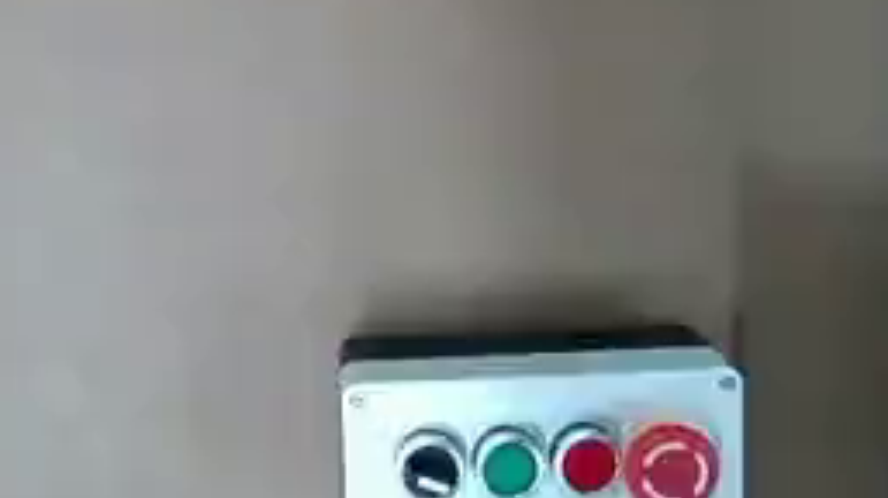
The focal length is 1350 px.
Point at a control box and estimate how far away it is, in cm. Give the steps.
Location: (468, 444)
Edges: (345, 442), (742, 429)
Apparent span = √((742 − 345)² + (442 − 429)²) = 397 px
Real span ≈ 16.9 cm
Depth = focal length × real span ÷ apparent span = 1350 × 16.9 ÷ 397 = 57.5 cm
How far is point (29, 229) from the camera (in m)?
0.635
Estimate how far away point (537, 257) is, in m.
0.629
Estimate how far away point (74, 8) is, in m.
0.620
